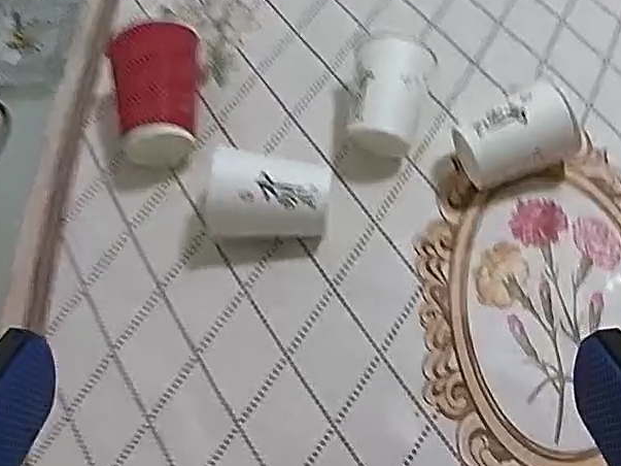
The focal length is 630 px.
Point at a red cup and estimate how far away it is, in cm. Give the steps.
Pixel: (153, 56)
Opposite edges: (152, 22), (152, 166)
Size in pixels = 166 - 22 = 144 px
Actual size ≈ 12.4 cm
Distance from the camera = focal length × actual size / size in pixels = 630 × 12.4 / 144 = 54.2 cm
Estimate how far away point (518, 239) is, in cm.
47.2
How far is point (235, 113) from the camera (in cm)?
56.7
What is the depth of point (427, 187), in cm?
50.7
